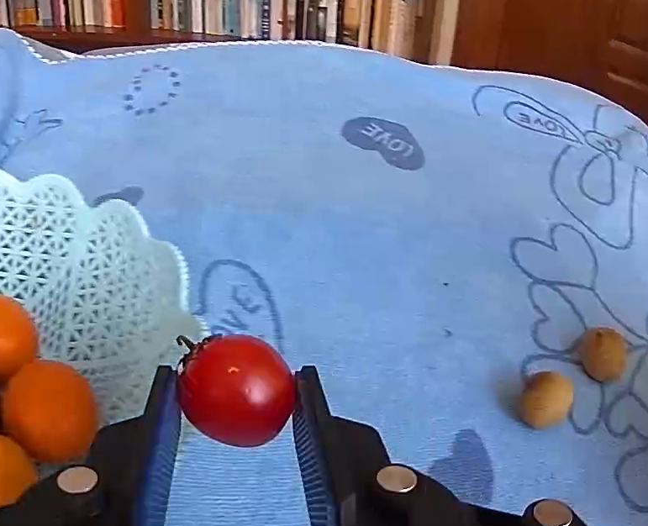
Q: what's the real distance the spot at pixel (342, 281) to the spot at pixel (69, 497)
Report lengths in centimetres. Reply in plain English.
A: The distance from the spot at pixel (342, 281) to the spot at pixel (69, 497) is 21.5 cm.
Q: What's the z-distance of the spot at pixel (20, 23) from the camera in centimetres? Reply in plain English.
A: The scene depth at the spot at pixel (20, 23) is 143.0 cm.
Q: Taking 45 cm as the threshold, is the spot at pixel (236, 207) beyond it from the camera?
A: No
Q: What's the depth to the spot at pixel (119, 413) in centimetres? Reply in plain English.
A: The depth of the spot at pixel (119, 413) is 18.3 cm.
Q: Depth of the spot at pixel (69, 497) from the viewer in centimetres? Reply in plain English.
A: The range from the camera to the spot at pixel (69, 497) is 6.7 cm.
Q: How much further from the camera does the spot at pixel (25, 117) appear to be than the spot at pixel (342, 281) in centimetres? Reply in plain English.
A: The distance from the camera to the spot at pixel (25, 117) exceeds that to the spot at pixel (342, 281) by 9.7 cm.
